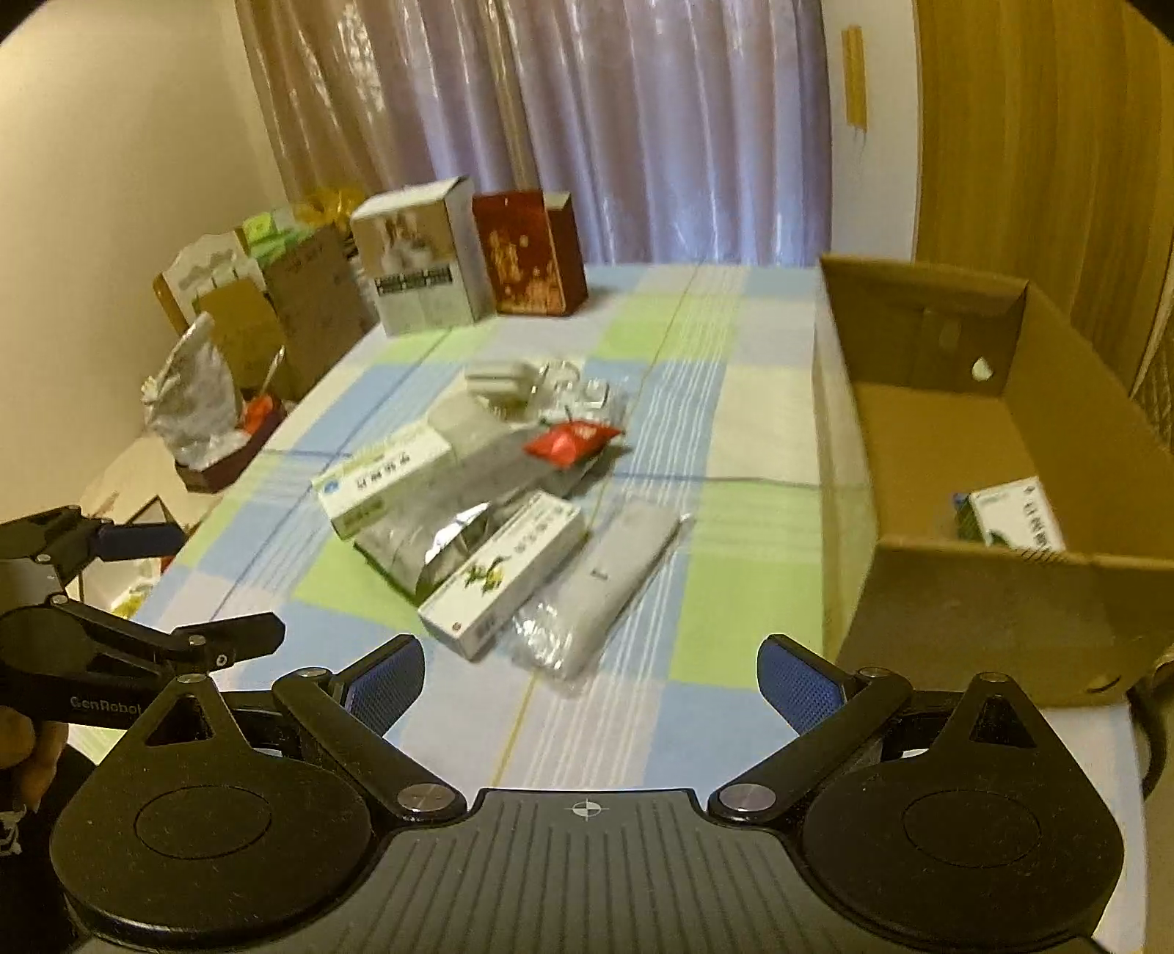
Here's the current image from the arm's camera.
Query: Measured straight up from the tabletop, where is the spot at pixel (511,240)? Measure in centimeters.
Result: 10.5 centimeters.
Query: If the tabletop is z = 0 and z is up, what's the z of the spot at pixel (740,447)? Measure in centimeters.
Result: 0.0 centimeters.
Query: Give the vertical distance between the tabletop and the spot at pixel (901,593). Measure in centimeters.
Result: 10.3 centimeters.
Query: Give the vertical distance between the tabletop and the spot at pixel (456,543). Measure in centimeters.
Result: 2.9 centimeters.
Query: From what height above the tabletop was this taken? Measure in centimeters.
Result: 27.7 centimeters.
